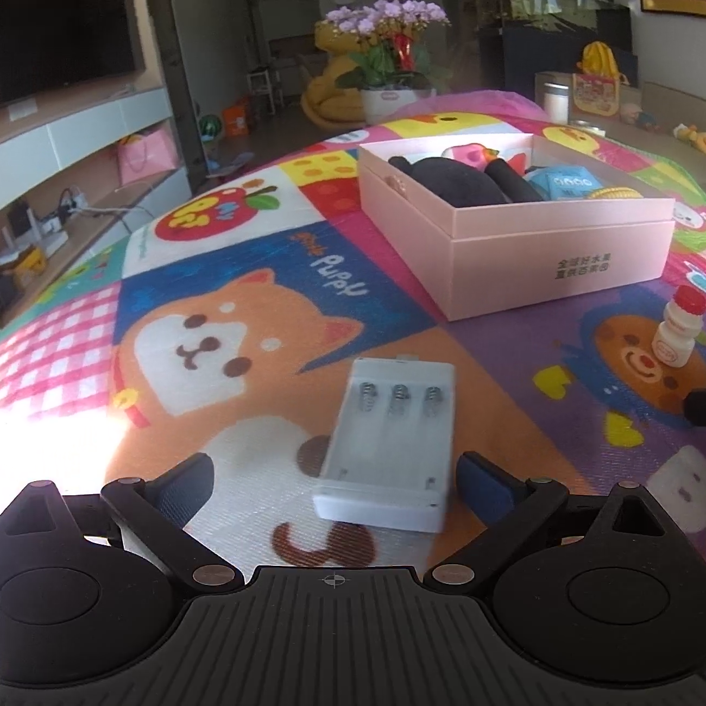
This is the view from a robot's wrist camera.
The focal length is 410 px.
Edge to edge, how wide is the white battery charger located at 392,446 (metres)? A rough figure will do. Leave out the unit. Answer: 0.05
